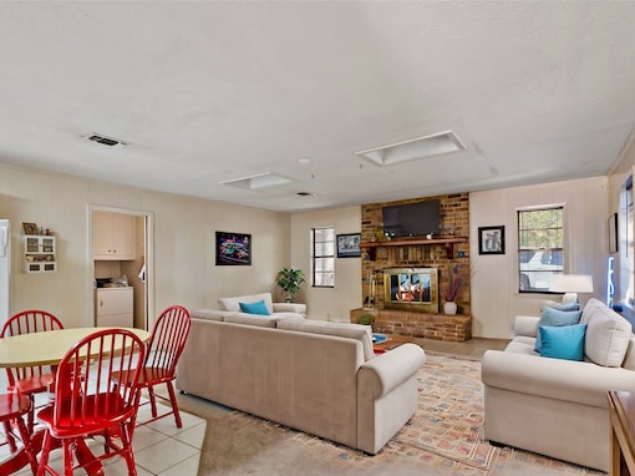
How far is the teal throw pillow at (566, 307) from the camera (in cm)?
380.7
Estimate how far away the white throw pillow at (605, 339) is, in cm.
227.9
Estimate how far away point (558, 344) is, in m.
2.568
